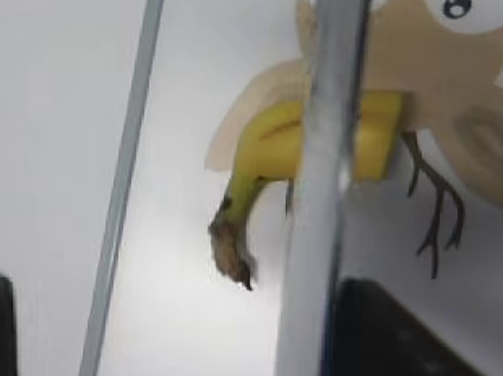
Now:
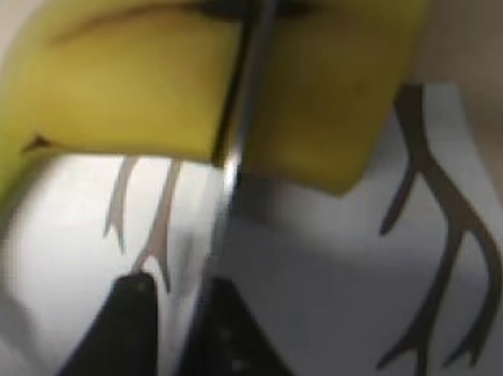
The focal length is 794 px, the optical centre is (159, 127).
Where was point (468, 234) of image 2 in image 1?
[445, 191]
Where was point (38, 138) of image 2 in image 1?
[259, 177]
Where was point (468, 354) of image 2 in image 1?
[454, 243]
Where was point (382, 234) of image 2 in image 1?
[408, 196]
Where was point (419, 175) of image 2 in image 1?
[420, 169]
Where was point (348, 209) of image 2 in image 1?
[392, 188]
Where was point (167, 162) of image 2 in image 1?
[310, 179]
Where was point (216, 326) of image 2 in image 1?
on the gripper
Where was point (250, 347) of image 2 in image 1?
on the gripper
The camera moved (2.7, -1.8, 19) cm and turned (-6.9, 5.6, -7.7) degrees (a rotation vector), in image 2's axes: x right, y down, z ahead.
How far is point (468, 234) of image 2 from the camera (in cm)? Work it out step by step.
Match in image 1: (445, 191)
Lens distortion: small
Without the rotation = (445, 191) rotated by (6.9, -5.6, 7.7) degrees = (355, 126)
Disparity in x = 355 - 468 = -113 px
Pixels from centre = 355 - 159 = 196 px
Depth = (focal length * move right - pixels from centre * move ahead) / disparity = (794 * 2.7 - 196 * 19) / (-113) = (2143.8 - 3724) / (-113) = -1580.2 / (-113) = 14.0 cm
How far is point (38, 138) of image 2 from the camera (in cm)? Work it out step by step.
Match in image 1: (259, 177)
Lens distortion: small
Without the rotation = (259, 177) rotated by (6.9, -5.6, 7.7) degrees = (180, 89)
Disparity in x = 180 - 38 = 142 px
Pixels from centre = 180 - 159 = 21 px
Depth = (focal length * move right - pixels from centre * move ahead) / disparity = (794 * 2.7 - 21 * 19) / 142 = (2143.8 - 399) / 142 = 1744.8 / 142 = 12.3 cm
